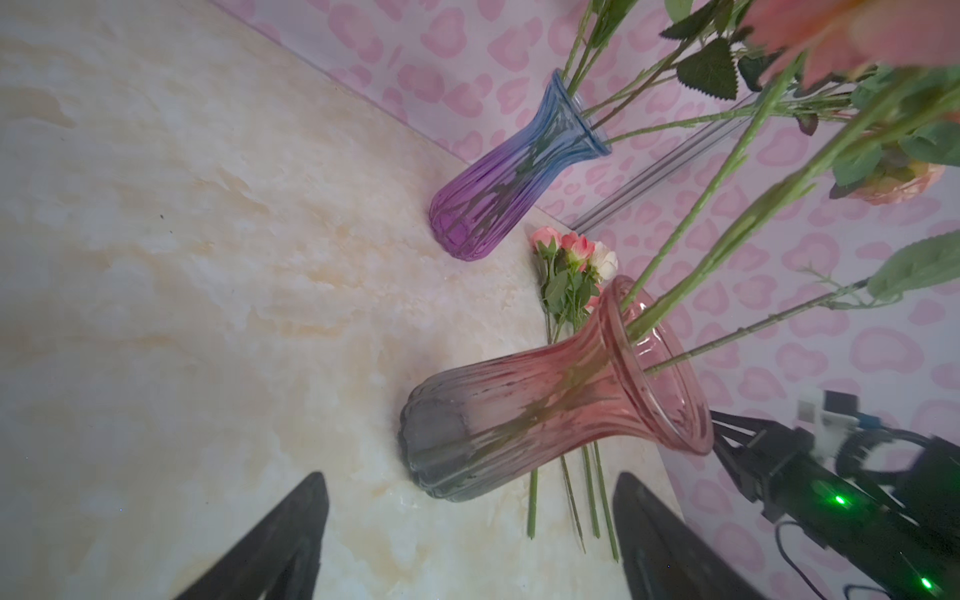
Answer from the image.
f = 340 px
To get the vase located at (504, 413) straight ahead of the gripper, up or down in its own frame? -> down
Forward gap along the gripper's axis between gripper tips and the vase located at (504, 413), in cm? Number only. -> 11.5
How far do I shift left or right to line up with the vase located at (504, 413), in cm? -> 2.8 right
